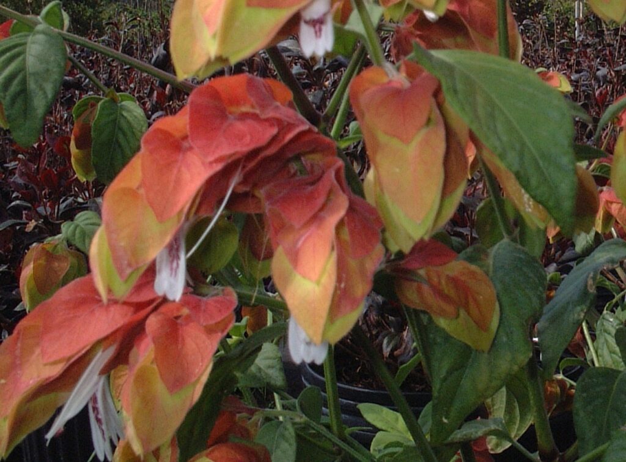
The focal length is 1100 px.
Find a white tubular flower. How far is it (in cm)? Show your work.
Pixel: (172, 267)
Edges: (167, 297), (181, 226)
Size in pixels = √((181 − 167)² + (297 − 226)²) = 72 px
True size ≈ 1.5 cm
Depth = focal length × true size / size in pixels = 1100 × 1.5 / 72 = 22.9 cm
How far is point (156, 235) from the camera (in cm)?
22.0
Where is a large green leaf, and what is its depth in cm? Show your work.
Pixel: (504, 352)
Edges: (431, 440), (532, 259)
Size in pixels = √((532 − 431)² + (440 − 259)²) = 207 px
True size ≈ 5.2 cm
Depth = focal length × true size / size in pixels = 1100 × 5.2 / 207 = 27.6 cm
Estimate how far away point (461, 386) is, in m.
0.272
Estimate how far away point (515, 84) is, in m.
0.212
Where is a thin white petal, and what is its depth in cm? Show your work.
Pixel: (81, 391)
Edges: (48, 441), (112, 346)
Size in pixels = √((112 − 48)² + (441 − 346)²) = 115 px
True size ≈ 2.6 cm
Depth = focal length × true size / size in pixels = 1100 × 2.6 / 115 = 24.9 cm
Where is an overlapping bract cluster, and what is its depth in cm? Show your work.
Pixel: (259, 183)
Edges: (134, 158), (382, 253)
Size in pixels = √((382 − 134)² + (253 − 158)²) = 266 px
True size ≈ 5.4 cm
Depth = focal length × true size / size in pixels = 1100 × 5.4 / 266 = 22.3 cm
